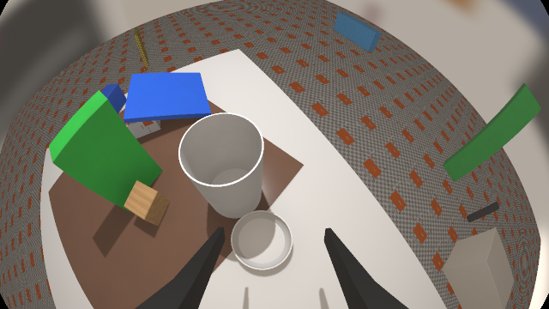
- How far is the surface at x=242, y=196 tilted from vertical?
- about 0°
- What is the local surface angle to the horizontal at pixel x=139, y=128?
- about 90°
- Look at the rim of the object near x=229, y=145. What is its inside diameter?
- about 6.7 centimeters
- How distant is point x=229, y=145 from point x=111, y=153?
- about 13.6 centimeters
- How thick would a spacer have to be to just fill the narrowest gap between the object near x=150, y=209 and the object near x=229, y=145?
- about 5.6 centimeters
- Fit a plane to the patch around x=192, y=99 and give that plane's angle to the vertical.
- about 69°
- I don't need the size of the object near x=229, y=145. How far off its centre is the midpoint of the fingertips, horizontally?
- about 8.0 centimeters
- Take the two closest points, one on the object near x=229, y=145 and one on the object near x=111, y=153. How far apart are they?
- about 8.0 centimeters
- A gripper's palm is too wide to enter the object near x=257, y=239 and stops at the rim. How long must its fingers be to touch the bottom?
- about 1.3 centimeters
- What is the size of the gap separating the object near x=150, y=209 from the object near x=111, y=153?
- about 0.5 centimeters
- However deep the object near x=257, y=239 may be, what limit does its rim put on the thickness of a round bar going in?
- about 6.6 centimeters
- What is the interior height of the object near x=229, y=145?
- about 10.8 centimeters
